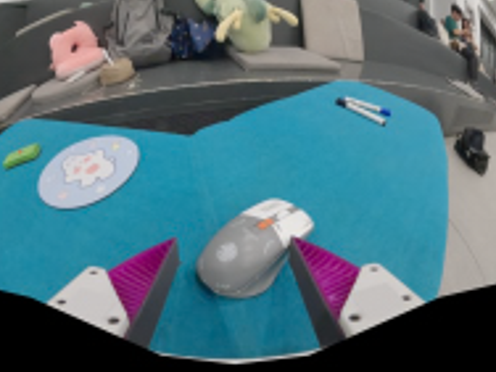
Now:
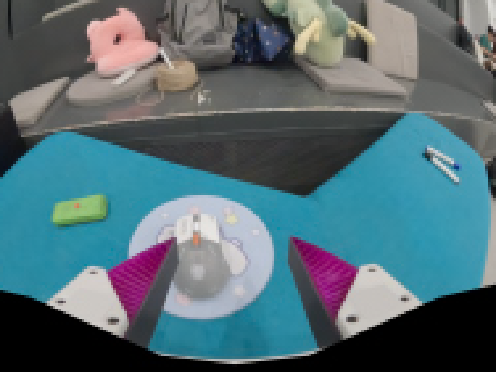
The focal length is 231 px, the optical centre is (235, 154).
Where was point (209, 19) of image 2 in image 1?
[147, 23]
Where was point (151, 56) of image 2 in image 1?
[99, 59]
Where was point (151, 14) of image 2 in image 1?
[100, 23]
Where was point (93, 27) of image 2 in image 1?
[55, 39]
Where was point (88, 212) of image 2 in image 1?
[25, 153]
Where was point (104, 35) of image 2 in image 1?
[63, 45]
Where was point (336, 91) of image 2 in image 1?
[256, 68]
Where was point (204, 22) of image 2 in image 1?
[142, 25]
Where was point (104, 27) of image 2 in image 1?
[63, 38]
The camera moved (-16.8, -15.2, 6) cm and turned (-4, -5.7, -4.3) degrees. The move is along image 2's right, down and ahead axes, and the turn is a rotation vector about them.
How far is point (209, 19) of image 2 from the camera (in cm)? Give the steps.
Same point in image 1: (147, 23)
Lens distortion: too large to triangulate
Depth: about 82.9 cm
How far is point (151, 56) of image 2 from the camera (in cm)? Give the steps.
Same point in image 1: (99, 59)
Lens distortion: too large to triangulate
Depth: about 85.5 cm
